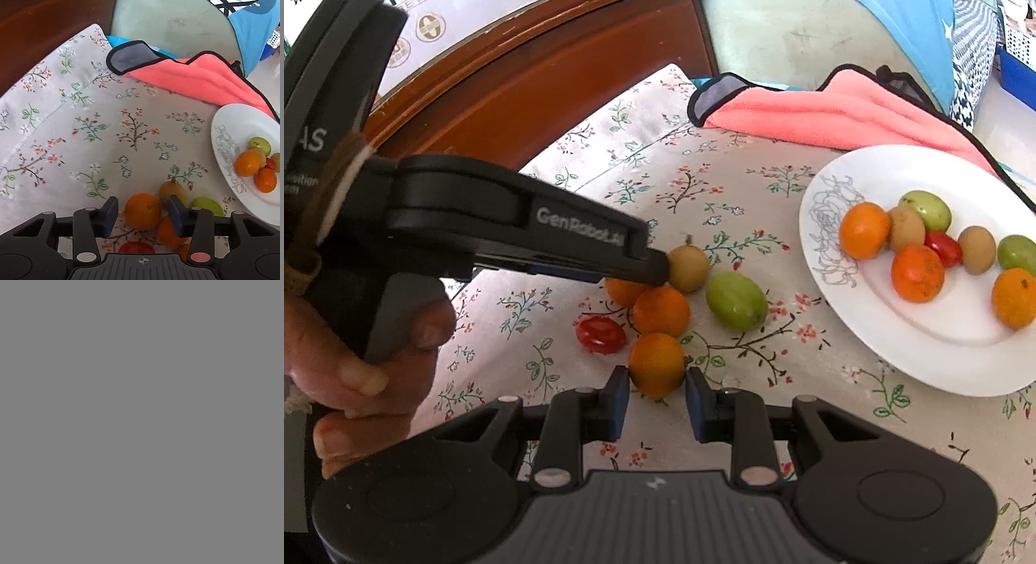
Going straight from the plate near x=248, y=120 to the point at x=143, y=198 covers 23.2 centimeters.
Seen from the camera, the plate near x=248, y=120 lies at a depth of 28.5 centimeters.
Going straight from the point at x=3, y=164 to the point at x=205, y=234 covers 20.3 centimeters.
Of the point at x=131, y=30 and the point at x=55, y=3, the more remote from the camera is the point at x=131, y=30.
The depth of the point at x=3, y=164 is 17.2 centimeters.
